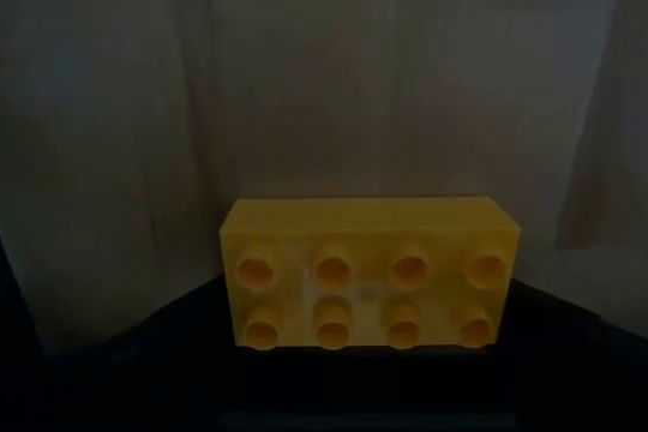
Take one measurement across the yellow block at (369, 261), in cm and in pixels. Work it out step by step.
Actual span ≈ 3.4 cm
Edges: (369, 198), (370, 344)
Span in the image = sqrt((370 - 369)^2 + (344 - 198)^2) = 146 px
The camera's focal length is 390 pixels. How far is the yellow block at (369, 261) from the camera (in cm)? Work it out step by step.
Distance from the camera = focal length * actual span / span in the image = 390 * 3.4 / 146 = 9.1 cm
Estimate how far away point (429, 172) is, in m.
0.095
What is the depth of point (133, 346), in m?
0.063
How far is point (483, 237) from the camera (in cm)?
7.9
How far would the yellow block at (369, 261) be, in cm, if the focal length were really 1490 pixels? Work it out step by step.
Distance from the camera = focal length * actual span / span in the image = 1490 * 3.4 / 146 = 34.7 cm
